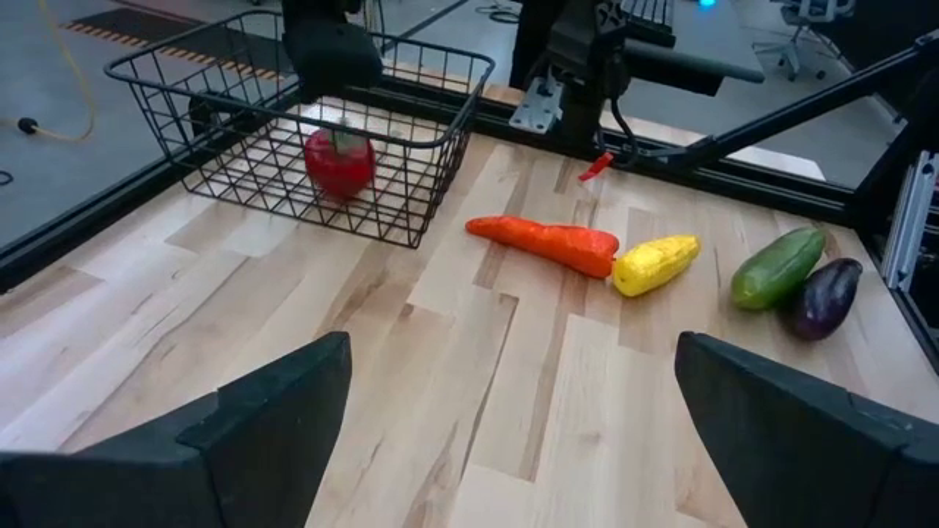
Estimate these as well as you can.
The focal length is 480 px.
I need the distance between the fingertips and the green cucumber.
40.6 centimetres
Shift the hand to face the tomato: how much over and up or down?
13.9 centimetres left, 0.5 centimetres up
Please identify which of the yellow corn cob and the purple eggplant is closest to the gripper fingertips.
The yellow corn cob
